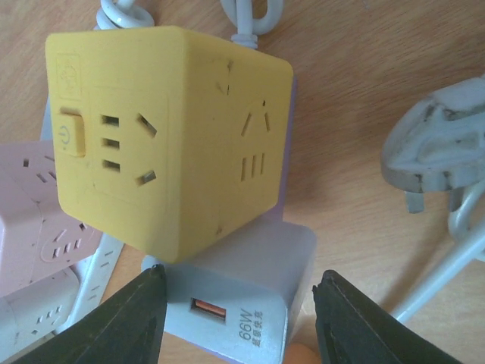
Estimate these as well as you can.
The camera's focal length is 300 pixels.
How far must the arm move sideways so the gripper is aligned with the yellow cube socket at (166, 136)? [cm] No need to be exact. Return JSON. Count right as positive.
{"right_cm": -2}
